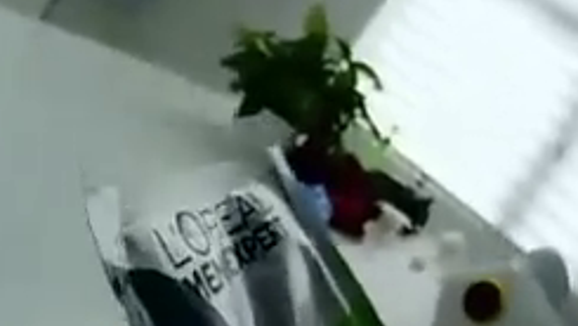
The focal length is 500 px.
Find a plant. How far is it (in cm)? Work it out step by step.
Pixel: (305, 76)
Opposite edges: (290, 37), (325, 153)
Apparent size = √((325 − 290)² + (153 − 37)²) = 121 px
Actual size ≈ 27.2 cm
Depth = focal length × actual size / apparent size = 500 × 27.2 / 121 = 112.4 cm
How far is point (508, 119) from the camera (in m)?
2.12
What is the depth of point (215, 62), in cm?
275.0
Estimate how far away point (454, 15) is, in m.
2.23
